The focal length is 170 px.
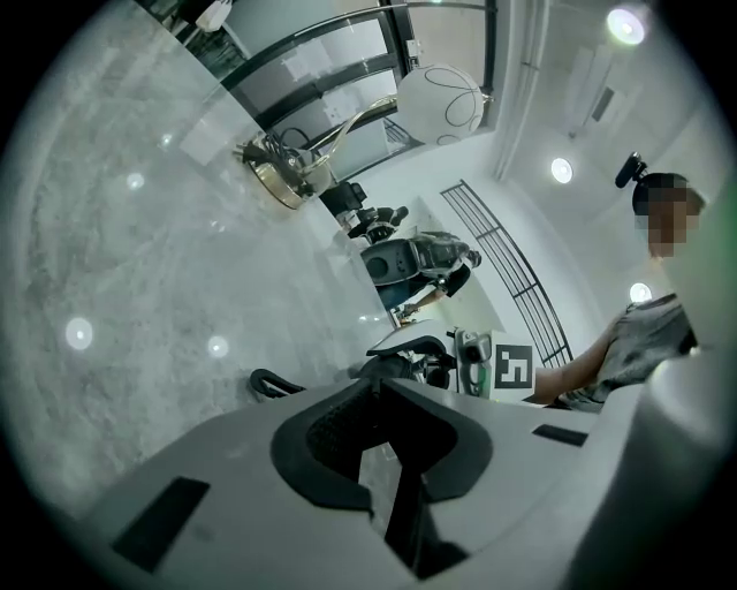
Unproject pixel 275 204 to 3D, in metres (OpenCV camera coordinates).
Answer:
(-0.136, -0.127, 0.213)

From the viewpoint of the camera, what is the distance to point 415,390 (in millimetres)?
93

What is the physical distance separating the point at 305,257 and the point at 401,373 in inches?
7.73

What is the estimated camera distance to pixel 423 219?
13.800 feet

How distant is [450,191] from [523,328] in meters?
3.493

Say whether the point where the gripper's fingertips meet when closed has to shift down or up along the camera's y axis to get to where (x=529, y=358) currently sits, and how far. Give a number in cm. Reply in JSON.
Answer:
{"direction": "down", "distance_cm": 2.5}

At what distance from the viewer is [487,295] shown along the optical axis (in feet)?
9.863

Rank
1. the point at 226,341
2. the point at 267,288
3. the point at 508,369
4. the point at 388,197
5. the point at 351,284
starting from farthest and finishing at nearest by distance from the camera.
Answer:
the point at 388,197
the point at 351,284
the point at 508,369
the point at 267,288
the point at 226,341

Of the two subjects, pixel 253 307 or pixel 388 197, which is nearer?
pixel 253 307

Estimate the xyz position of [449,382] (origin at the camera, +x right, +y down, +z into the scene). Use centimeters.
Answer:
(9.2, 10.4, 18.5)

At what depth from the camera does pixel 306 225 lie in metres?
0.300

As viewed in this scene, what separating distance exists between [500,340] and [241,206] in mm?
316

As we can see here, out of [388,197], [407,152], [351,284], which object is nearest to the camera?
[351,284]

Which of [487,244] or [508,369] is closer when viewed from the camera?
[508,369]

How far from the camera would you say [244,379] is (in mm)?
81

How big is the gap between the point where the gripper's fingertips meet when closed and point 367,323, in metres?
0.276

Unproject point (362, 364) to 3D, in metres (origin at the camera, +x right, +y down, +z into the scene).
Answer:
(-0.015, 0.105, 0.248)

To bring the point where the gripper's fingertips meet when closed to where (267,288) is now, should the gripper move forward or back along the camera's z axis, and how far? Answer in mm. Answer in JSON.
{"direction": "forward", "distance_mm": 27}

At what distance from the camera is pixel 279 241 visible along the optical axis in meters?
0.186

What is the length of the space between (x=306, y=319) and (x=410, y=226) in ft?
15.408

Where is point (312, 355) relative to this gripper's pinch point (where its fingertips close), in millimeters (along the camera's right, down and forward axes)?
(-64, 4, 44)

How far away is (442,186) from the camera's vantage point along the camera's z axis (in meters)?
3.632

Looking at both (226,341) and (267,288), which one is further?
(267,288)

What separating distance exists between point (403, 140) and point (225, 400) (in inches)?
157.00

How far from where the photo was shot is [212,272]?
0.089m

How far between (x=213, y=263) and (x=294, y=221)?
0.185 m

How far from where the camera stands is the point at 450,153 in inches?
112.39
